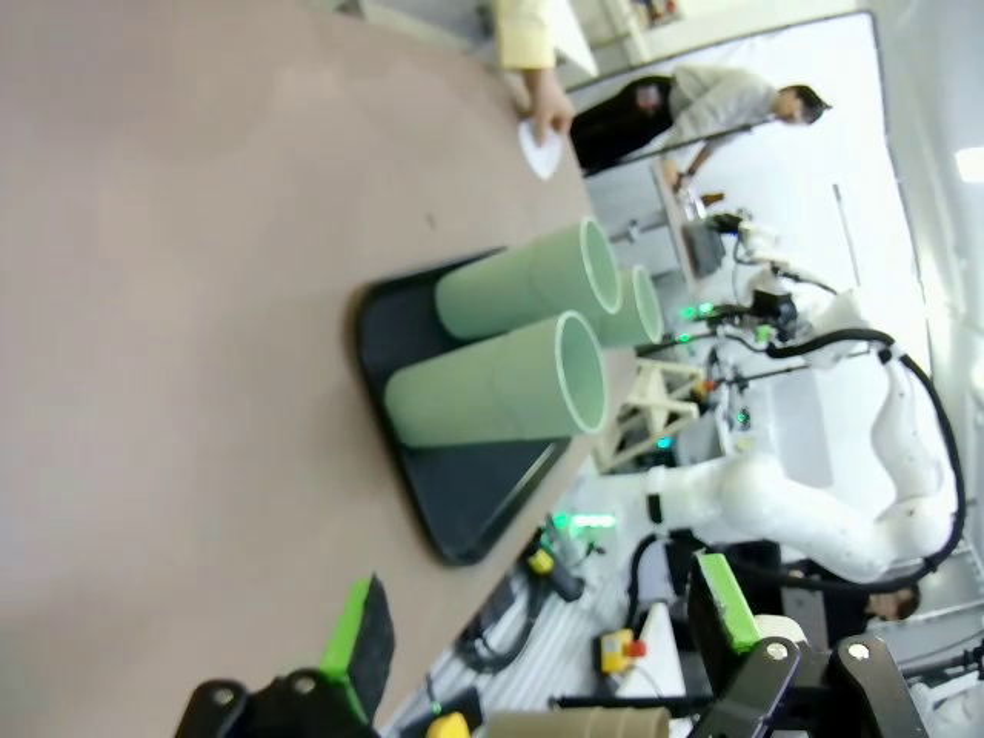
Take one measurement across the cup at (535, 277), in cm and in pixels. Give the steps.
Actual size ≈ 17.1 cm
Endpoints: (435, 297), (614, 262)
Size in the image = √((614 - 435)² + (297 - 262)²) = 182 px
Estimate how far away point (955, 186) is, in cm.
267.4
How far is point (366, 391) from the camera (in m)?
0.431
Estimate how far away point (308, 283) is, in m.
0.396
